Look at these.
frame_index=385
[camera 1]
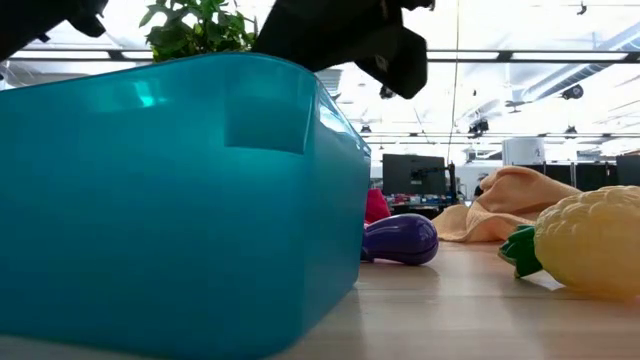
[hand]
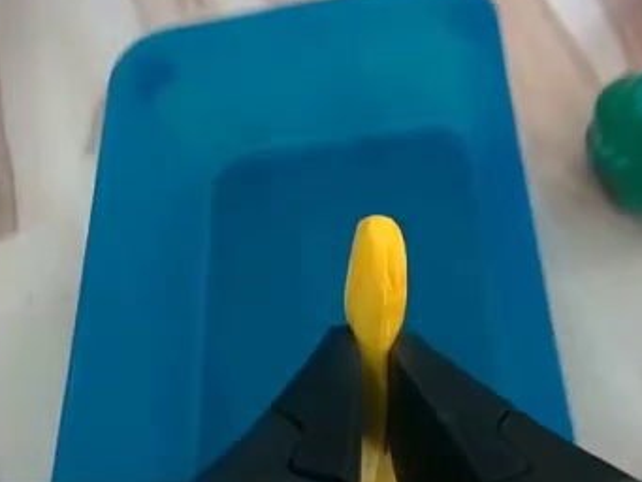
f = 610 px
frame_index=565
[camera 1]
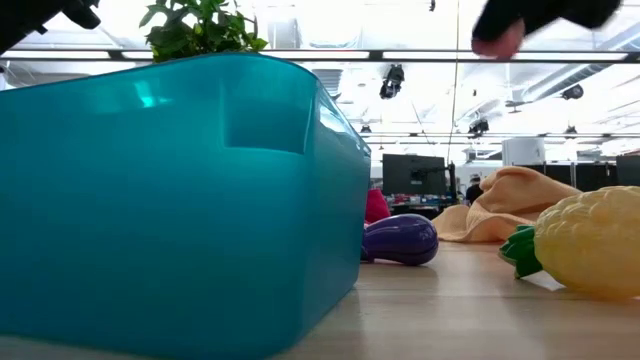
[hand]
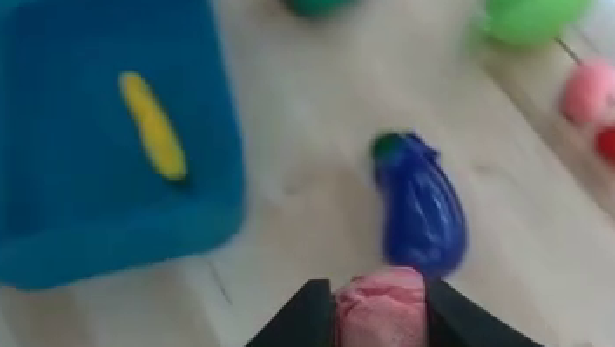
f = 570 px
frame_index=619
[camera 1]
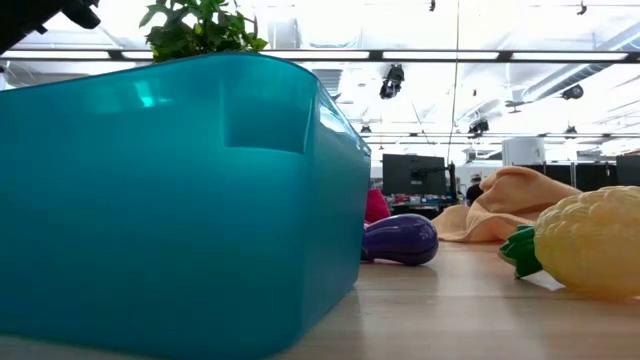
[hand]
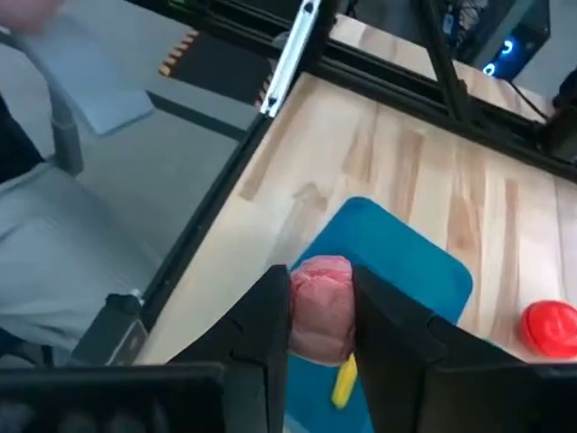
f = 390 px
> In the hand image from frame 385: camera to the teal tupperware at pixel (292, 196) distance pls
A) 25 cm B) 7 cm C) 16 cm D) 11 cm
A
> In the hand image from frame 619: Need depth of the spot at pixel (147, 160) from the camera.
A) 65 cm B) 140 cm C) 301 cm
B
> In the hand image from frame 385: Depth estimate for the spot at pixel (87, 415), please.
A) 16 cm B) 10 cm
A
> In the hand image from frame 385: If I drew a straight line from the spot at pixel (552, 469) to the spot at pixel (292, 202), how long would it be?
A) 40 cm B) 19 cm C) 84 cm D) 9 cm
B
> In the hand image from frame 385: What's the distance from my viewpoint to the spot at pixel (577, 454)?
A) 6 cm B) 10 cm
A
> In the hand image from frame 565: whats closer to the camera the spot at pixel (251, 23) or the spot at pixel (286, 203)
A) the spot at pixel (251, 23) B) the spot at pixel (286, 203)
B
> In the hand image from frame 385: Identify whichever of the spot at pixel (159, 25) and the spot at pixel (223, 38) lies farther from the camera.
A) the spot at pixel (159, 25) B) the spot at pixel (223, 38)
A
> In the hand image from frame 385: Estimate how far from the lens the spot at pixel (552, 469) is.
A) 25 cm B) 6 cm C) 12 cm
B
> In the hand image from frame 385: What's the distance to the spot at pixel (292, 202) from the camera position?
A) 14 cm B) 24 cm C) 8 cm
B
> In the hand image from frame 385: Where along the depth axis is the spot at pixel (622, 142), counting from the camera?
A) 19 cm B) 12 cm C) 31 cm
A
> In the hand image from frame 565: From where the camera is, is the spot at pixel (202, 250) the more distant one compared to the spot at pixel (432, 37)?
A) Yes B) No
B
